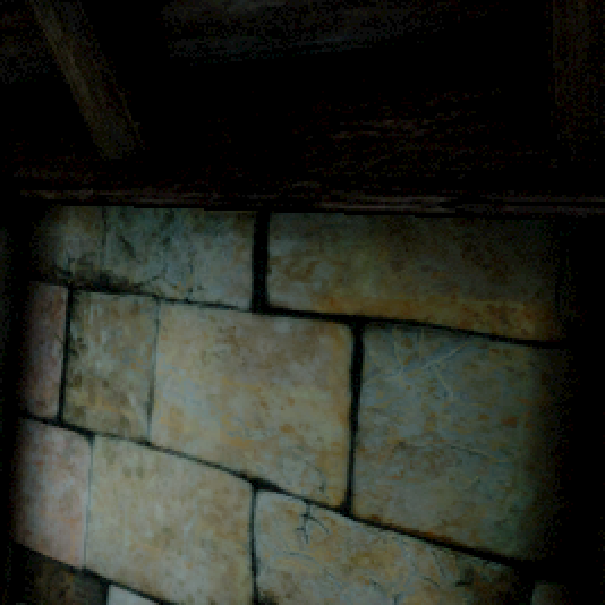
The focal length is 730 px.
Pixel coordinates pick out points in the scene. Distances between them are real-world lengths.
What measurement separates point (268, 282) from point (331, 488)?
0.54 m

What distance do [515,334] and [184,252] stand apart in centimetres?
90

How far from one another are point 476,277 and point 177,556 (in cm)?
113

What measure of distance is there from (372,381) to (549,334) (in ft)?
1.35

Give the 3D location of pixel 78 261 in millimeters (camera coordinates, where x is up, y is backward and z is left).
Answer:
(131, -2215, 713)

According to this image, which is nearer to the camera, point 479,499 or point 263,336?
point 479,499

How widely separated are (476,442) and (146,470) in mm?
947

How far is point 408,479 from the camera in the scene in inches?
70.3

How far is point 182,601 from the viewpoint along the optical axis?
2.07 m

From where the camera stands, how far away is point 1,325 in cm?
222

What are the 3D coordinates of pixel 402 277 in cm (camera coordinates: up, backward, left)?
(6, -178, -23)

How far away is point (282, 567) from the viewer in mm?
1933

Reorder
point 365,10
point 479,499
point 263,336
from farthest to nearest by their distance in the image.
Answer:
point 263,336, point 479,499, point 365,10

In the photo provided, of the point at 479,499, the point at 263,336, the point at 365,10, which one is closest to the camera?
the point at 365,10

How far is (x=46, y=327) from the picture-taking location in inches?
89.7

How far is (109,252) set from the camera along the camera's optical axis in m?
2.16

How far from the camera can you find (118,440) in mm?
2157

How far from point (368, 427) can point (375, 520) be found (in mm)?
219

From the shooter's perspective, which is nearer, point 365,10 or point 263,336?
point 365,10

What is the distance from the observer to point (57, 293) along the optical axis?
2255mm

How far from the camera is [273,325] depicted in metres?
1.93

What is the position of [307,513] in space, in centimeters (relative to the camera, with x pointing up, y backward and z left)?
(-53, -190, 0)
